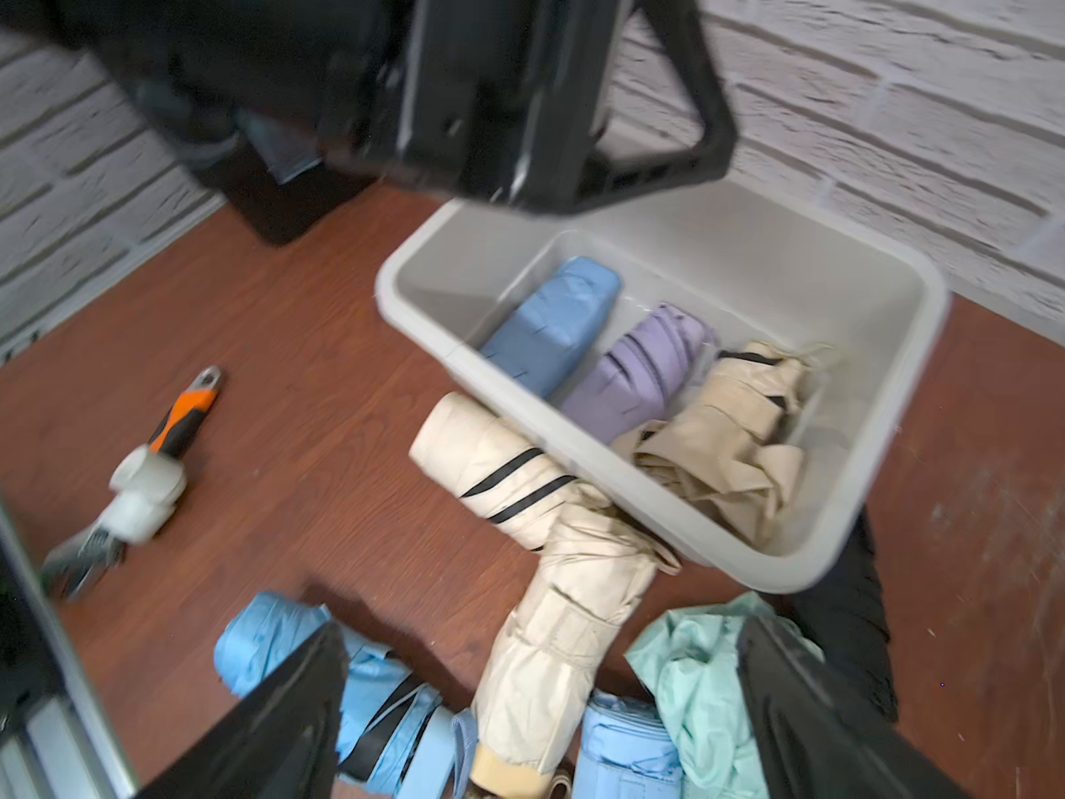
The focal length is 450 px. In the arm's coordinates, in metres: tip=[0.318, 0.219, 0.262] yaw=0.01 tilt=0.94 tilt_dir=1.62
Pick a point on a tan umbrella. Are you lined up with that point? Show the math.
Tan umbrella: pixel (570, 623)
Going straight down, the gripper lands at: (567, 641)
Offset right in the image ≈ 0.002 m
Offset up in the image ≈ 0.009 m
Image right, in the arm's axes = (cos(yaw), sin(yaw)) = (cos(0.01), sin(0.01)) = (1.000, 0.010)
Image up, in the arm's axes = (-sin(yaw), cos(yaw)) = (-0.010, 1.000)
Move = offset right × image right + offset up × image up = 0.002 × (1.000, 0.010) + 0.009 × (-0.010, 1.000) = (0.002, 0.009) m
Target = tip + move = (0.318, 0.219) + (0.002, 0.009) = (0.320, 0.228) m
Length of the move = √(0.002² + 0.009²) = 0.009 m
Lined up (within 0.02 m)? 0.009 < 0.02, so yes
